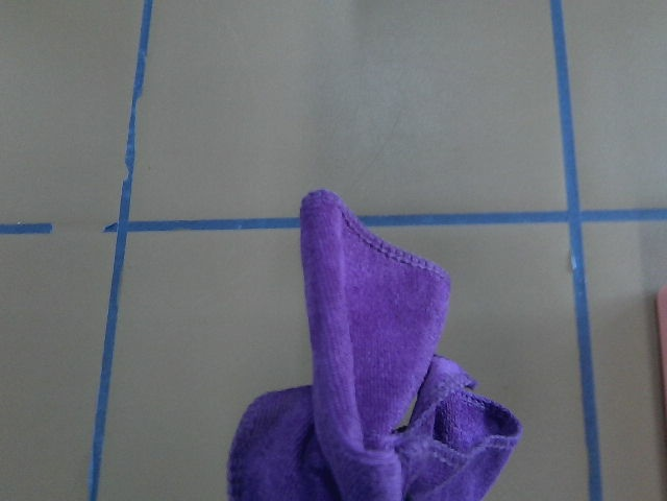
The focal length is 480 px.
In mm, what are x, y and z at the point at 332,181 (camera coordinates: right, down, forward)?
(-2, -61, 430)

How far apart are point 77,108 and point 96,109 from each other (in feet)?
0.065

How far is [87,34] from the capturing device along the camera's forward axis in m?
0.489

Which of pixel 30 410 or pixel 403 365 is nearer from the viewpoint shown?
pixel 403 365

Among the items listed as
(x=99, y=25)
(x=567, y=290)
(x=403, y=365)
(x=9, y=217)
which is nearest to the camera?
(x=403, y=365)

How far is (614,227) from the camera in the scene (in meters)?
0.395

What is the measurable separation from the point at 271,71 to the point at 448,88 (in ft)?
0.546

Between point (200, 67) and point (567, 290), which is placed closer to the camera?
point (567, 290)

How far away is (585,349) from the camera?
379mm

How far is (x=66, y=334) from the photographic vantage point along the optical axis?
427 mm

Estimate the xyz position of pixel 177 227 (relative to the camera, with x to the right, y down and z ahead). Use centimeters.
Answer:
(-14.3, -2.0, 43.8)

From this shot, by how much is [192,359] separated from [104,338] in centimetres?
8.3

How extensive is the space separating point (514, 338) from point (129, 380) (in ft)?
1.062

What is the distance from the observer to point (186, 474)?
39.3 cm

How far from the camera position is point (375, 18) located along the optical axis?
457 mm

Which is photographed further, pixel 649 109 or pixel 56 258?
pixel 56 258

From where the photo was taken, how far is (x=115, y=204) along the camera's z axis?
44.9 centimetres

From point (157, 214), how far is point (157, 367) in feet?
0.450

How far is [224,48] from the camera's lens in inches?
18.48

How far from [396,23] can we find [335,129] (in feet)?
0.393

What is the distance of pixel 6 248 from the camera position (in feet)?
1.478

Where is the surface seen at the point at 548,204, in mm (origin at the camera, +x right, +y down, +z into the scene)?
(180, -38, 405)

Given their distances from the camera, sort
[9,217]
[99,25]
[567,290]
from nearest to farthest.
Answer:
[567,290]
[9,217]
[99,25]
